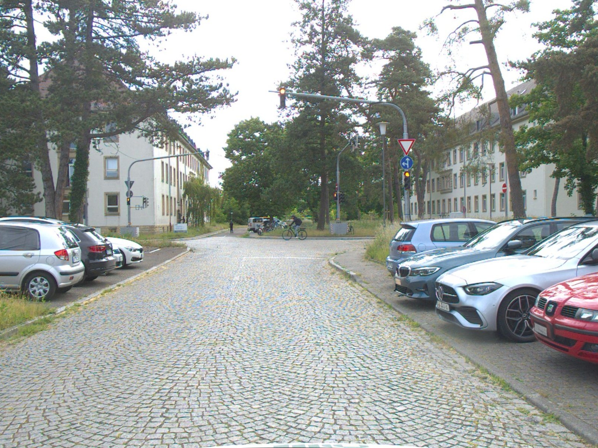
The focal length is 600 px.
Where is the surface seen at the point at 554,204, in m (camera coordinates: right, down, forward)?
(22.04, -1.58, 52.47)

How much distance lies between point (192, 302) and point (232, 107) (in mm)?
26018

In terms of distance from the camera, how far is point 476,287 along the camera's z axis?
8.01 m

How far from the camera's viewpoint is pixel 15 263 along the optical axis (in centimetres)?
1173

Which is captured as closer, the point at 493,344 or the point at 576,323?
the point at 576,323

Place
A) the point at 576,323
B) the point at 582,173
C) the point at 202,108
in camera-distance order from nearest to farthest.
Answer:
the point at 576,323 → the point at 202,108 → the point at 582,173

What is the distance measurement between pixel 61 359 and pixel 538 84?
12.1 metres

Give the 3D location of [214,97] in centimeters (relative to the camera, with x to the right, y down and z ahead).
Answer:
(-442, -629, 3139)

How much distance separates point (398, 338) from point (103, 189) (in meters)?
56.2

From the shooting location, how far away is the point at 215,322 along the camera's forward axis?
9.03 meters

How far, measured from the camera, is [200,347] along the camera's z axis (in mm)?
7256

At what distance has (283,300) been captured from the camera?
11.4m

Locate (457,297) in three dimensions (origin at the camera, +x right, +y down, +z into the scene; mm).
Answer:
(2130, 949, 8176)

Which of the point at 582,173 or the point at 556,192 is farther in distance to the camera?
the point at 556,192

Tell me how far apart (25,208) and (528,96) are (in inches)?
1865

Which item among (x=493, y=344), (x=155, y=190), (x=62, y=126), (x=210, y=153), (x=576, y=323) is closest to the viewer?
(x=576, y=323)

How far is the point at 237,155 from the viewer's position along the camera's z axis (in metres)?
73.8

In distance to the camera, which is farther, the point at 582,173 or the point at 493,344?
the point at 582,173

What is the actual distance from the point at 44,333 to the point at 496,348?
640cm

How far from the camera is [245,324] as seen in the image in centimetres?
884

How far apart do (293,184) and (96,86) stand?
83.8 ft

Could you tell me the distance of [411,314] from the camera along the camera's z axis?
32.5 feet

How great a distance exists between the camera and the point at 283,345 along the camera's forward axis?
7.35 m
